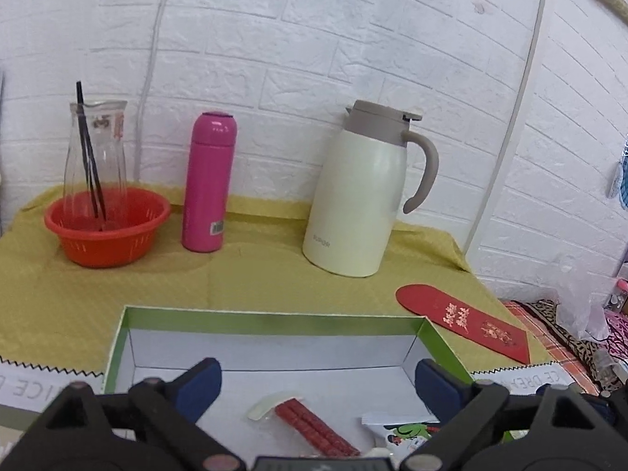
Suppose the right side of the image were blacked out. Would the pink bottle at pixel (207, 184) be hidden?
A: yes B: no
B
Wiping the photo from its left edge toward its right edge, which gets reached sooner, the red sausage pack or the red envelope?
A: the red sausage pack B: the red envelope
A
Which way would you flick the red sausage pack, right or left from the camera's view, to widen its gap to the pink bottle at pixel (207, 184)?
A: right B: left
A
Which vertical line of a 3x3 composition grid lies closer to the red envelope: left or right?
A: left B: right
B
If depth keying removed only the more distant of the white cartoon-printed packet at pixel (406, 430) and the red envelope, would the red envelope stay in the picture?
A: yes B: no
B
